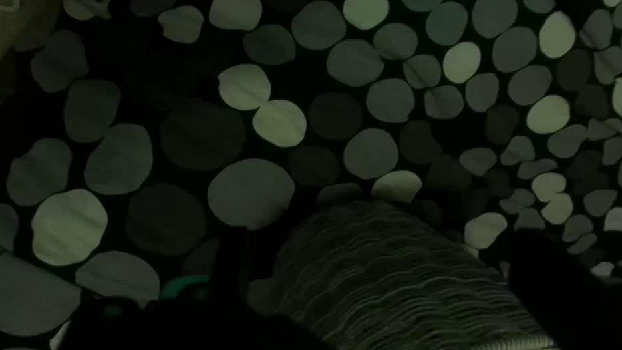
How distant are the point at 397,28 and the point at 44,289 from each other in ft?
1.427

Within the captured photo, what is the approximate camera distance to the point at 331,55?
488 millimetres

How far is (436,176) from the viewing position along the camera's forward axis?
20.84 inches

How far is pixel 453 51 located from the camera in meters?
0.490

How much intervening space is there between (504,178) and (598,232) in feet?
0.588

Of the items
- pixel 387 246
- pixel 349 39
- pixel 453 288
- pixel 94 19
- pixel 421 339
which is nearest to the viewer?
pixel 421 339

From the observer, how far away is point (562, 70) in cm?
52.5

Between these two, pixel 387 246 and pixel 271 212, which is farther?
pixel 271 212

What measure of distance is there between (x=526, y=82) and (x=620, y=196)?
22.5 centimetres

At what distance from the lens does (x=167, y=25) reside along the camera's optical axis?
0.519 m

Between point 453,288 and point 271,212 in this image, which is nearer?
point 453,288

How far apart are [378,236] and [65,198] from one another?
0.326 m

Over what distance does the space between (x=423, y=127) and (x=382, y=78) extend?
68 mm

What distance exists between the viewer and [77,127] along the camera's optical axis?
0.530 metres

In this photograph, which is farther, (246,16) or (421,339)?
(246,16)

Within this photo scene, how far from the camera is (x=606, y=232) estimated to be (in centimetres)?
64.3

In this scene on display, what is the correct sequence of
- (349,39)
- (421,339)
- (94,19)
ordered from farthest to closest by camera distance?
(94,19) > (349,39) > (421,339)

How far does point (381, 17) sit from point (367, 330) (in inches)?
11.88

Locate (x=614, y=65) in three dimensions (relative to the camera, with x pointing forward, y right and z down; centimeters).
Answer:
(54.4, 32.2, -11.6)

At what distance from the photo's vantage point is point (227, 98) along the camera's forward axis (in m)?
0.489

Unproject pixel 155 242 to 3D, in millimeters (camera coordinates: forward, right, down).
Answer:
(488, -158, 68)

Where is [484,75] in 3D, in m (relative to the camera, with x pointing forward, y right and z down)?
(0.506, 0.173, -0.099)

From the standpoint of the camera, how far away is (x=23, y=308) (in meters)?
0.478
